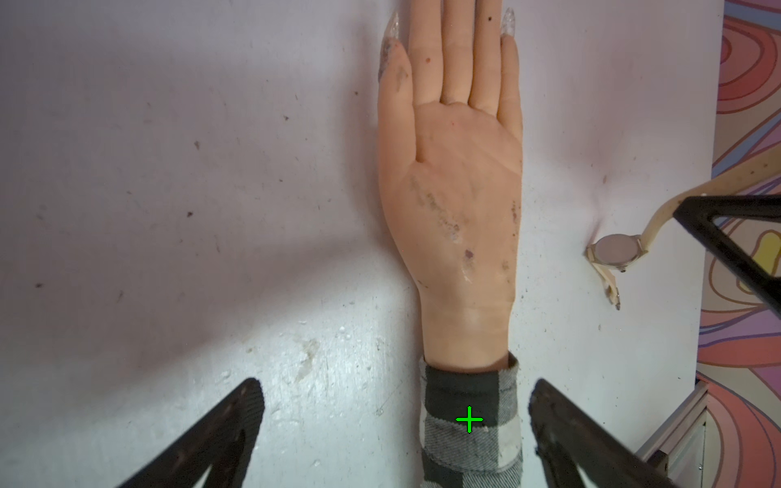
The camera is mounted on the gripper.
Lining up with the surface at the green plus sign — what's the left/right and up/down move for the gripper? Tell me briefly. 4.0 centimeters to the right and 4.9 centimeters down, roughly.
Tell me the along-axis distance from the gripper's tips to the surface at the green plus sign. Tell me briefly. About 2.2 centimeters, forward only.
